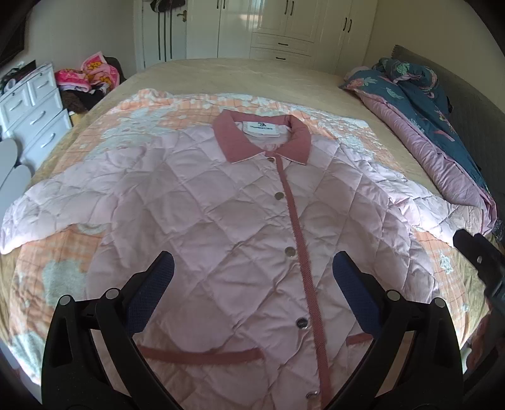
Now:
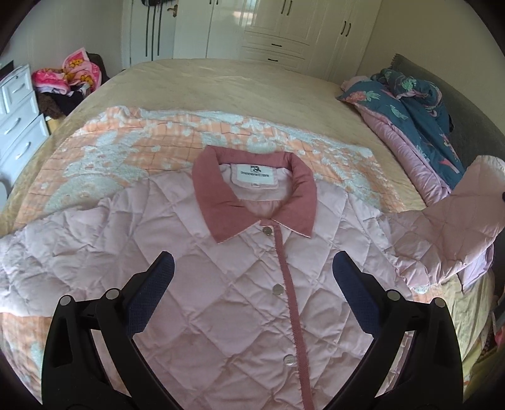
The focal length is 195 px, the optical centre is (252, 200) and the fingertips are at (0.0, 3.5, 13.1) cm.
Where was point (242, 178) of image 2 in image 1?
[251, 130]
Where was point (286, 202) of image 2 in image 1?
[285, 144]
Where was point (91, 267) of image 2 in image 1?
[128, 178]
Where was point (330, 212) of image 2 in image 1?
[323, 152]
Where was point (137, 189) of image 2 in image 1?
[169, 135]
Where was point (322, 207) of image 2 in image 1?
[316, 148]
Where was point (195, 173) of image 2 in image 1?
[215, 124]
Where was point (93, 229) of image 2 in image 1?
[133, 159]
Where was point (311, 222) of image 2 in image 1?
[306, 155]
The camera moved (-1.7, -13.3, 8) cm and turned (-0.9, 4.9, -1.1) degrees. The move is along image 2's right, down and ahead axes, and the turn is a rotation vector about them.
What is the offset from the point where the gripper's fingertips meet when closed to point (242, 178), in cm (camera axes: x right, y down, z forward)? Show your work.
Same point in image 1: (251, 130)
Lens distortion: too large to triangulate
Estimated depth ≈ 35.3 cm
Right of the camera = (x - centre x) × depth / focal length = (242 - 252) × 35.3 / 195 = -1.8 cm
Down from the camera = (y - centre y) × depth / focal length = (178 - 200) × 35.3 / 195 = -4.0 cm
From the fingertips = (right, down, depth) - fingertips = (-1.8, -4.0, 35.3) - (0.0, 3.5, 13.1) = (-1.8, -7.5, 22.2) cm
Would closing now pinch that exact spot? no
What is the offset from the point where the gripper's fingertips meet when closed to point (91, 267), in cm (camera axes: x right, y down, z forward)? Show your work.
Same point in image 1: (128, 178)
Lens distortion: too large to triangulate
Estimated depth ≈ 18.2 cm
Right of the camera ≈ -21.7 cm
Down from the camera ≈ 9.0 cm
From the fingertips = (right, down, depth) - fingertips = (-21.7, 9.0, 18.2) - (0.0, 3.5, 13.1) = (-21.7, 5.5, 5.1) cm
Would closing now pinch that exact spot? no
